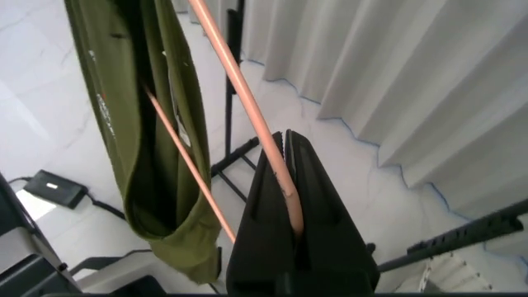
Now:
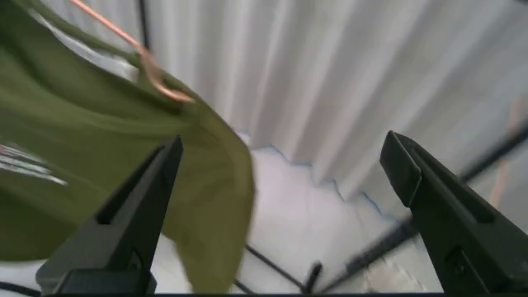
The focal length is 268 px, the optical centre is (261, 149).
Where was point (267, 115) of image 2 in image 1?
[341, 87]
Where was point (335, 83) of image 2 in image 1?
[426, 59]
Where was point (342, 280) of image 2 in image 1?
[401, 265]
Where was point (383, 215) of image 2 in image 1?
[450, 210]
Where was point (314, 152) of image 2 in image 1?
[385, 131]
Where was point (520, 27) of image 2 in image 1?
out of view
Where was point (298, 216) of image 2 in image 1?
[356, 194]
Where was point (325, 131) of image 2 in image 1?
[402, 111]
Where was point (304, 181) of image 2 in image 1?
[368, 161]
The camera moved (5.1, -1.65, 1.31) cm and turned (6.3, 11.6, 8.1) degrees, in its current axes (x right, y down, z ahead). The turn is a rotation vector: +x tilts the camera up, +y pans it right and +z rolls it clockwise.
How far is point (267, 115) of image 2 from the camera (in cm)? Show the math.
In image 1: (341, 87)
Lens distortion: small
Without the rotation = (341, 87) rotated by (-6.3, -11.6, -8.1) degrees = (277, 113)
Shift in x = 277 - 267 = 10 px
Pixels from centre = 277 - 261 = 16 px
Depth = (focal length · move right - pixels from centre · move ahead) / shift = (268 · 5.1 - 16 · 1.31) / 10 = (1366.8 - 20.96) / 10 = 1345.84 / 10 = 134.6 cm
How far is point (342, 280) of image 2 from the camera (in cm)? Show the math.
In image 1: (401, 265)
Lens distortion: small
Without the rotation = (401, 265) rotated by (-6.3, -11.6, -8.1) degrees = (359, 273)
Shift in x = 359 - 342 = 17 px
Pixels from centre = 359 - 261 = 98 px
Depth = (focal length · move right - pixels from centre · move ahead) / shift = (268 · 5.1 - 98 · 1.31) / 17 = (1366.8 - 128.38) / 17 = 1238.42 / 17 = 72.8 cm
